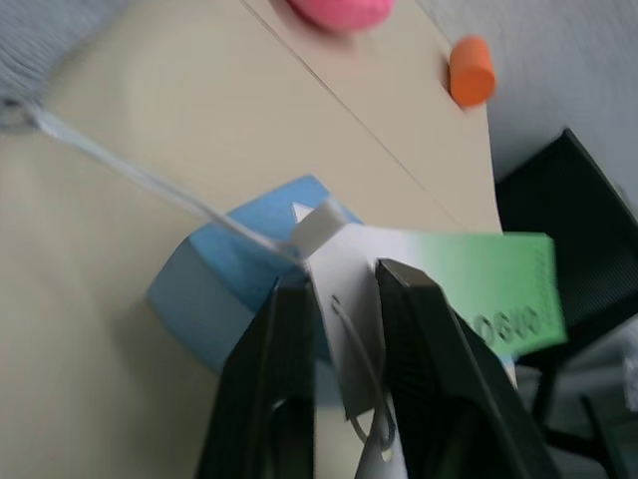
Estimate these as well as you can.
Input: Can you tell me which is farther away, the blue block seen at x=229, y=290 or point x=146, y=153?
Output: point x=146, y=153
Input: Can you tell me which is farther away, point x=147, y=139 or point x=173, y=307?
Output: point x=147, y=139
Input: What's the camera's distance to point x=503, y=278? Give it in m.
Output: 0.129 m
